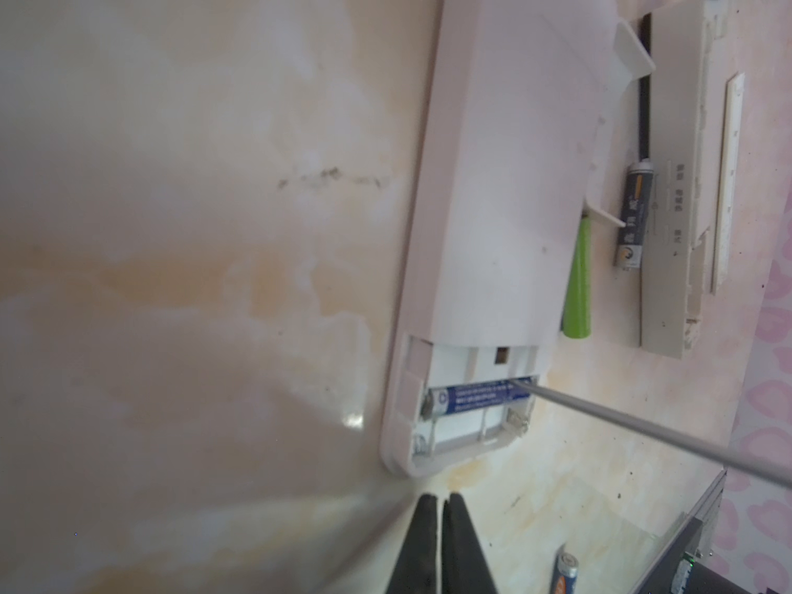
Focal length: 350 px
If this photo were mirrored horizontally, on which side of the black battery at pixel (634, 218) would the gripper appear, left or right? right
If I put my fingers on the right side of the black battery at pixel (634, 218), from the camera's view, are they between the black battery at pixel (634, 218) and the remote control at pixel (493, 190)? no
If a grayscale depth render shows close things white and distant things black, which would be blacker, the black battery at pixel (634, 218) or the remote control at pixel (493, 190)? the black battery
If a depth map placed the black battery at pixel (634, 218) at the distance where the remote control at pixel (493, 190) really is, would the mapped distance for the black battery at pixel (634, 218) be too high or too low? too low
